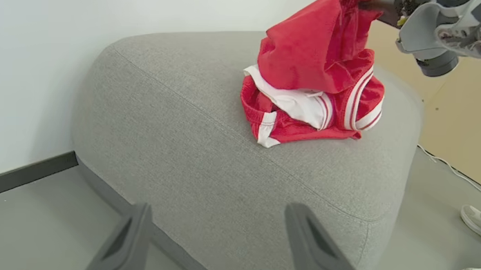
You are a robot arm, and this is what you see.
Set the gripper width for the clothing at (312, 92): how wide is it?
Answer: 7.0 inches
